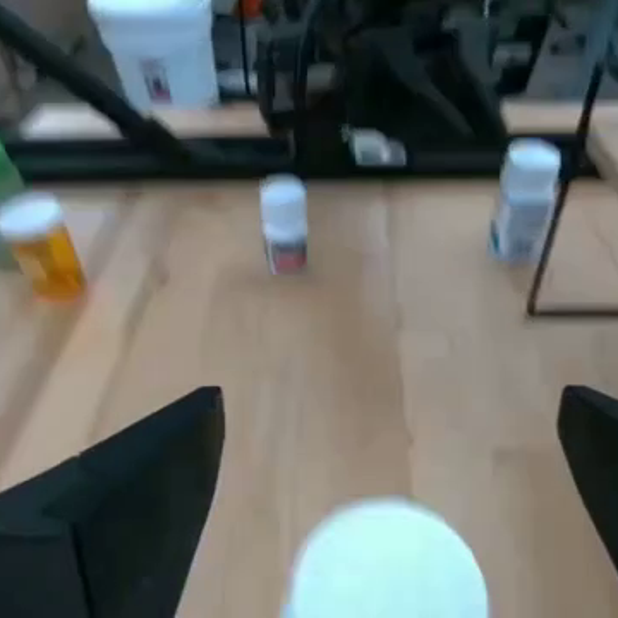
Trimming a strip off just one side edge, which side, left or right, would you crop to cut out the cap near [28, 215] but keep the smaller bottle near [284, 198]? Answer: left
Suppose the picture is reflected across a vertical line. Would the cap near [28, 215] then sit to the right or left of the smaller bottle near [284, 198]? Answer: right
